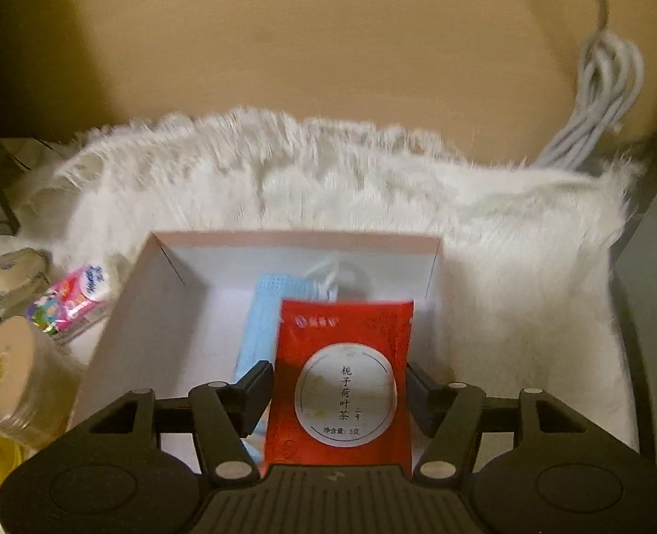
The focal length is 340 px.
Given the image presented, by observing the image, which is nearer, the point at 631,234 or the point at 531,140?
the point at 631,234

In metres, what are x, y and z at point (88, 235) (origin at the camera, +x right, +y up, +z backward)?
(-0.233, 0.033, -0.277)

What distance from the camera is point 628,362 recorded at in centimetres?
15.9

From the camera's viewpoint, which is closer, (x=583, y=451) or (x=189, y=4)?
(x=583, y=451)

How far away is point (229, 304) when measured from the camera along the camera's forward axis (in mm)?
245

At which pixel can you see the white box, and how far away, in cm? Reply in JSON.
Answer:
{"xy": [295, 245], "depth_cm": 20.6}

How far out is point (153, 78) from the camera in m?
0.254

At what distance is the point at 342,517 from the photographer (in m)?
0.042

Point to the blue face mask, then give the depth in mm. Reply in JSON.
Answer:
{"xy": [262, 331], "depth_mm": 179}

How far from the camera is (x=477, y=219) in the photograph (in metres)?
0.260

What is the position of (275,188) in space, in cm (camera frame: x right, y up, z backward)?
(-4.2, 6.2, -26.7)

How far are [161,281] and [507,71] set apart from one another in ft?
0.963

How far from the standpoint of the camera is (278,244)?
0.207 meters

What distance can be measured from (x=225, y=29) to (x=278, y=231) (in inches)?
6.98

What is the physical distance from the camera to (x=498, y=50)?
0.633 ft

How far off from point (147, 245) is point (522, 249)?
0.904 feet

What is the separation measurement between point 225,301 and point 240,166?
0.105 metres

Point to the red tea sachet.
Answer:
(343, 382)

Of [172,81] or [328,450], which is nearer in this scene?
[328,450]

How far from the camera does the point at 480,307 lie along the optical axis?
0.229 metres
